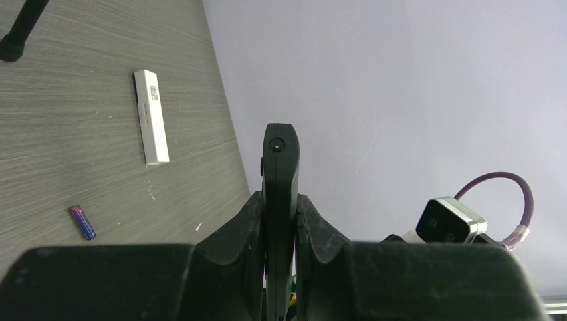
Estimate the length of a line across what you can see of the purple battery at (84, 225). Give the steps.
Real size ≈ 4.4 cm
Opposite edges: (73, 206), (92, 238)
Size in the image = sqrt((92 - 73)^2 + (238 - 206)^2) = 37 px
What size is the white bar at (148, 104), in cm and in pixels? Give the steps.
Real size ≈ 15.2 cm
Opposite edges: (144, 70), (157, 163)
Size in the image = sqrt((157 - 144)^2 + (163 - 70)^2) = 94 px
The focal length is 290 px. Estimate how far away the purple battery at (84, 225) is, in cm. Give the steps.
Depth = focal length * real size / size in the image = 290 * 4.4 / 37 = 34.5 cm
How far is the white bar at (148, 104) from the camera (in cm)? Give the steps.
Depth = focal length * real size / size in the image = 290 * 15.2 / 94 = 46.9 cm
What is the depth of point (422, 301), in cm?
3.0
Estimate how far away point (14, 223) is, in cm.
27.5
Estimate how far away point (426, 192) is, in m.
0.76
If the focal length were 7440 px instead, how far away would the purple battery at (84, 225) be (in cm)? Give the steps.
Depth = focal length * real size / size in the image = 7440 * 4.4 / 37 = 884.8 cm
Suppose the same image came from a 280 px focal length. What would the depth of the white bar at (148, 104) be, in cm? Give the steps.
Depth = focal length * real size / size in the image = 280 * 15.2 / 94 = 45.3 cm
